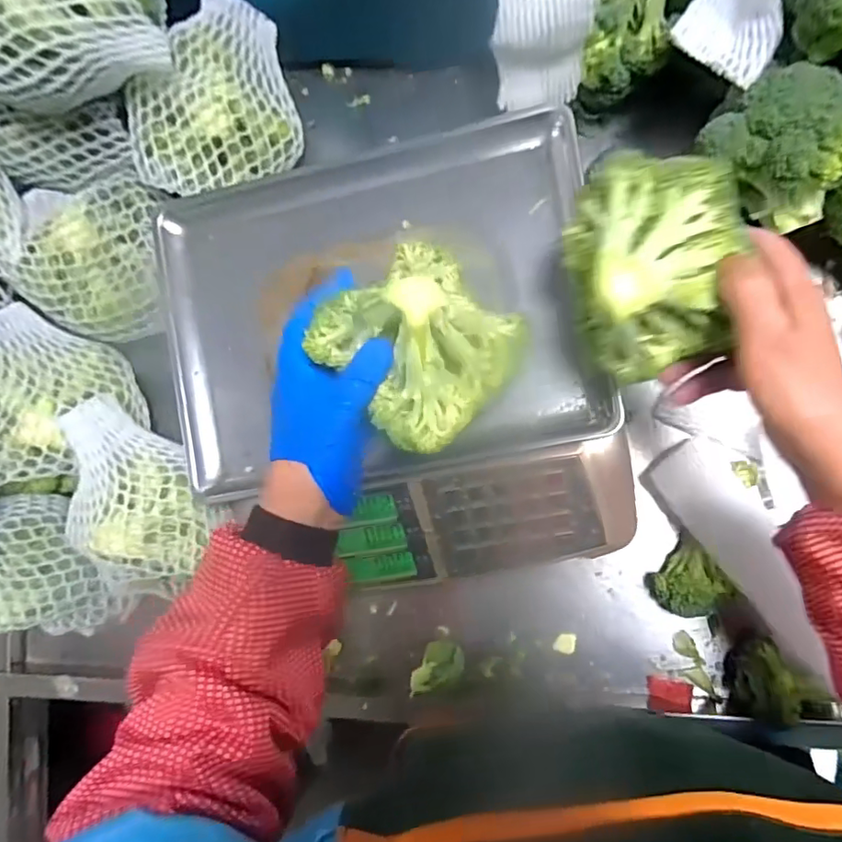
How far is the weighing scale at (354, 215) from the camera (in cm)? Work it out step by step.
Opposite edges: (366, 153), (439, 580)
Actual size ≈ 35.9 cm
Apparent size = √((439 − 366)² + (580 − 153)²) = 433 px
Focal length ≈ 560 px
Distance from the camera = focal length × actual size ÷ apparent size = 560 × 35.9 ÷ 433 = 46.4 cm
